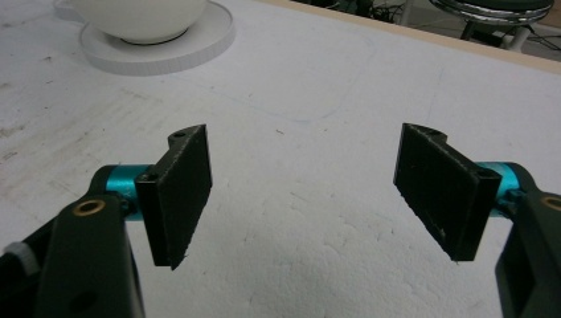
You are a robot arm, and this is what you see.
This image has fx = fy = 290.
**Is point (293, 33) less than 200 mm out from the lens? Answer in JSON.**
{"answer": false}

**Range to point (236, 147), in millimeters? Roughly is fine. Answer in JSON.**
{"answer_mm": 214}

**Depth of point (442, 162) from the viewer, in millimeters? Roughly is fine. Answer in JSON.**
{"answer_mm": 85}

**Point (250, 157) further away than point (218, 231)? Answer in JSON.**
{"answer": true}

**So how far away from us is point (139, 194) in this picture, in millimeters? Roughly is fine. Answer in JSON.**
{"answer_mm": 75}

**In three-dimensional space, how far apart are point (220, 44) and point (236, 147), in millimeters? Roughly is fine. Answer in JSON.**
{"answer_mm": 146}

